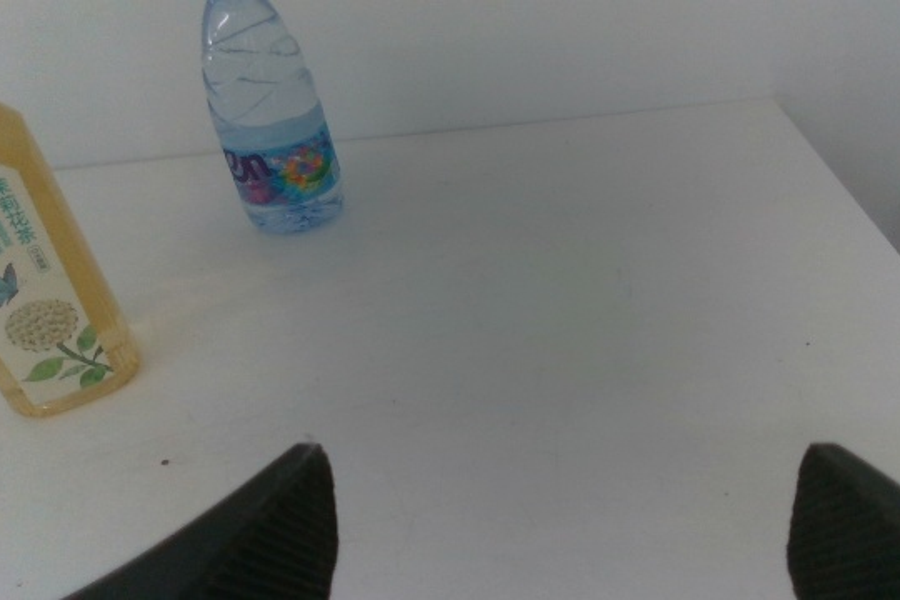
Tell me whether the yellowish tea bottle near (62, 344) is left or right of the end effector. Left.
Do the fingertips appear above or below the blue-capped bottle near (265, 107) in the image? Below.
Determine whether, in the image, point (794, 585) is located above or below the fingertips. Below.
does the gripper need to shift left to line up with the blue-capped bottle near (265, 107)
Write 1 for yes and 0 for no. 1
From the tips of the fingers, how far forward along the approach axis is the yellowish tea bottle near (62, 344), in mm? Approx. 222 mm.
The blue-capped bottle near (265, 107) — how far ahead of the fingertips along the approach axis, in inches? Approx. 14.1 in.
